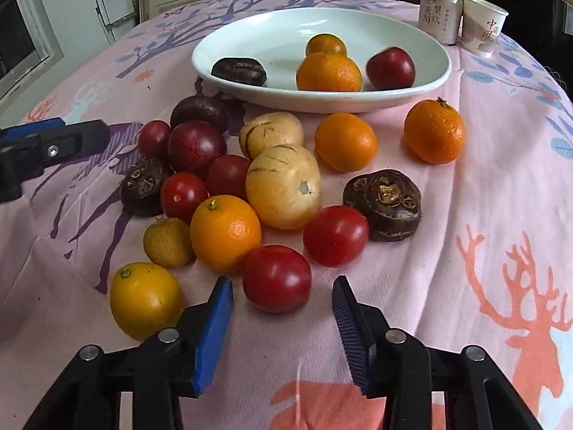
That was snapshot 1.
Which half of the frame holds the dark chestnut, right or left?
Right
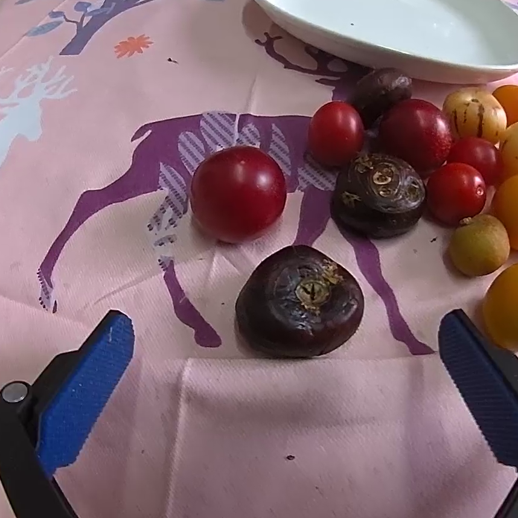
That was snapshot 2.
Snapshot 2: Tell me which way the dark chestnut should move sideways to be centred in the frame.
Left
